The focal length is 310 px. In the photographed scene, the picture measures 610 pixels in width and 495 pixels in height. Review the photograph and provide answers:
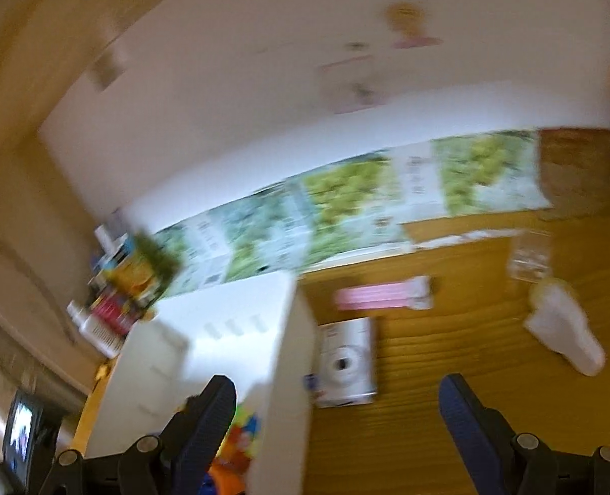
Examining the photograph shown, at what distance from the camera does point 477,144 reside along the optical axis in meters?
0.37

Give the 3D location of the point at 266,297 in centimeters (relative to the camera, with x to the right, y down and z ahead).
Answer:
(-4.2, 5.4, 33.9)

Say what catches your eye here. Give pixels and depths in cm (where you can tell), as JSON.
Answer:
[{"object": "wooden table", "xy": [435, 469], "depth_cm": 18.4}, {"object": "white bottle", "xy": [566, 332], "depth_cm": 18.6}, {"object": "clear cup", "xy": [531, 254]}]

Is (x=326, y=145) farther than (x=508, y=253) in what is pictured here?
Yes

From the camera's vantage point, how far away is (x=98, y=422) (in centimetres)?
26.3

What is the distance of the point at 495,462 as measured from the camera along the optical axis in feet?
0.17

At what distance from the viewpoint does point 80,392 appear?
0.46m

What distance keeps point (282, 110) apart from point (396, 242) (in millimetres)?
241

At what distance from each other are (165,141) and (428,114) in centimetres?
39.2

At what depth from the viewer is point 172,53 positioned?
355 millimetres

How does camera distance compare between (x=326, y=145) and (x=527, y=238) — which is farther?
(x=326, y=145)

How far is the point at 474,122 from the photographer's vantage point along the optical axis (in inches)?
13.94

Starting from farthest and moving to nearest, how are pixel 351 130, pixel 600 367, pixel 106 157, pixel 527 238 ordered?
pixel 106 157
pixel 351 130
pixel 527 238
pixel 600 367

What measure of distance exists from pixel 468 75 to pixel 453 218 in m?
0.21

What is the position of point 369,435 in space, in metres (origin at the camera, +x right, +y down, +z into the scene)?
(0.054, 0.163, 0.231)

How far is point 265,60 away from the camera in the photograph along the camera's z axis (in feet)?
1.17

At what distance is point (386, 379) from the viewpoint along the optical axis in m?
0.27

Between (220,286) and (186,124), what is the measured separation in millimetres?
265
